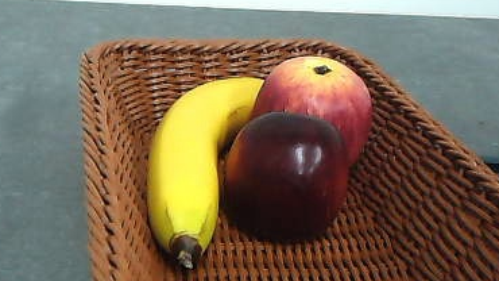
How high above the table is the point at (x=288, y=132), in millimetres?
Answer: 69 millimeters
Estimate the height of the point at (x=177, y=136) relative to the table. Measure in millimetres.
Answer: 48 millimeters
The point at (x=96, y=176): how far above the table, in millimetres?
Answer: 58 millimeters
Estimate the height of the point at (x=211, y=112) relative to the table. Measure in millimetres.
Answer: 48 millimeters
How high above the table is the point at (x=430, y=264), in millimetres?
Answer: 20 millimeters
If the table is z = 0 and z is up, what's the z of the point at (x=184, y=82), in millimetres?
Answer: 35 millimeters
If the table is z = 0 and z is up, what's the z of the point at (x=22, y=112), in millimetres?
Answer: 0 millimeters
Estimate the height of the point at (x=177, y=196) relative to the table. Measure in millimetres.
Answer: 44 millimeters
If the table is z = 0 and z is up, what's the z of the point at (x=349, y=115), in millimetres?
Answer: 61 millimeters
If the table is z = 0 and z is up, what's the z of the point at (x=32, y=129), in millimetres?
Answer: 0 millimeters
